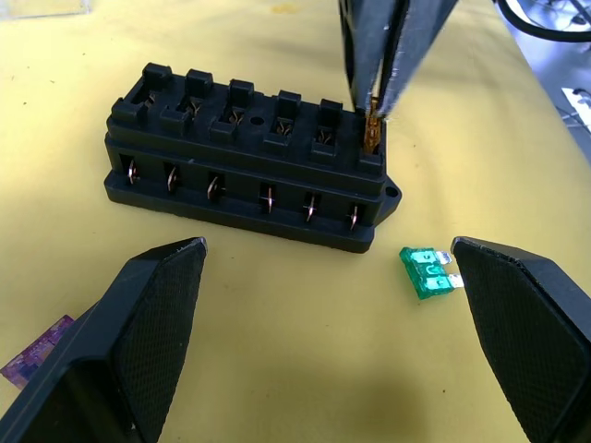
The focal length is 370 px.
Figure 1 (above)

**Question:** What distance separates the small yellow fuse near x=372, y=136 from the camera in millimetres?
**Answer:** 112 millimetres

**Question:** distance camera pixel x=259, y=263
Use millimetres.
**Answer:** 118 millimetres

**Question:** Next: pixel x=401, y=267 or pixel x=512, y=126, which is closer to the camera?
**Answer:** pixel x=401, y=267

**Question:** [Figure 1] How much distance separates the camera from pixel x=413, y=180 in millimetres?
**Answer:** 150 millimetres

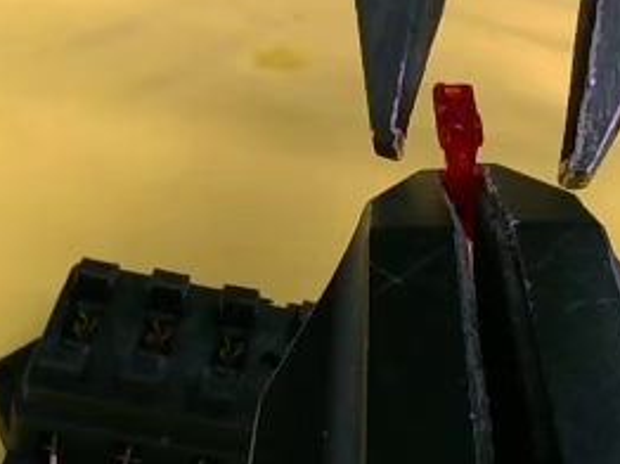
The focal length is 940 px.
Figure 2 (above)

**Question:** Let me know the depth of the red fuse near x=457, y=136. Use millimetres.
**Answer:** 92 millimetres

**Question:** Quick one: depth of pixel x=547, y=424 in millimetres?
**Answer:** 63 millimetres

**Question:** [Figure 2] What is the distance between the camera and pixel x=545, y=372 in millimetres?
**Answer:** 65 millimetres

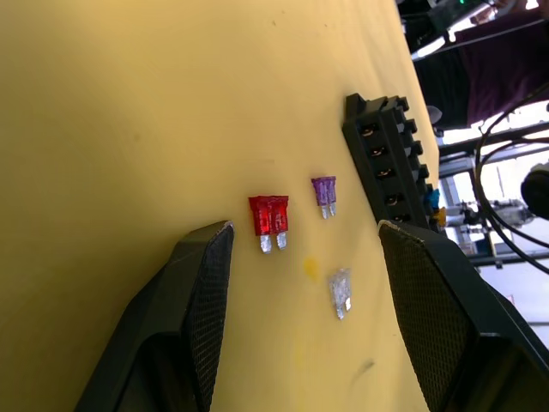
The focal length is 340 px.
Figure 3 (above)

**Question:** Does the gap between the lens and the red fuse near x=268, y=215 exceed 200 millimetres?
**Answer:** no

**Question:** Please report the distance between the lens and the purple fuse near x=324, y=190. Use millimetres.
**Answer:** 150 millimetres

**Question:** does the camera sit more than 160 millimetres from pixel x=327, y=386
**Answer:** no

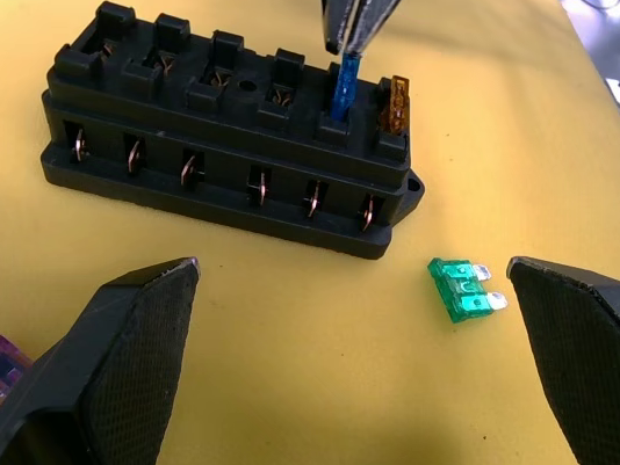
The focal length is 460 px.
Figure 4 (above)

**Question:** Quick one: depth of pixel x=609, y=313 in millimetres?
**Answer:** 69 millimetres

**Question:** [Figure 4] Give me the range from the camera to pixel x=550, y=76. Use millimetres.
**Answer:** 210 millimetres

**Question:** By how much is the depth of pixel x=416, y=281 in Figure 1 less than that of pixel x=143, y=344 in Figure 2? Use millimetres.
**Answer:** 75 millimetres

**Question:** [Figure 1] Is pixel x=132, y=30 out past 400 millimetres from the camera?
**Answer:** no

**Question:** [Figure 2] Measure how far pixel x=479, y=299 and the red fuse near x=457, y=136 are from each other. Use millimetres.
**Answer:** 19 millimetres

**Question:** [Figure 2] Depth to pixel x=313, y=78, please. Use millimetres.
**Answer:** 315 millimetres

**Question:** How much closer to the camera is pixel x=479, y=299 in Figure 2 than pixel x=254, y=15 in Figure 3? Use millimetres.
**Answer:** 50 millimetres

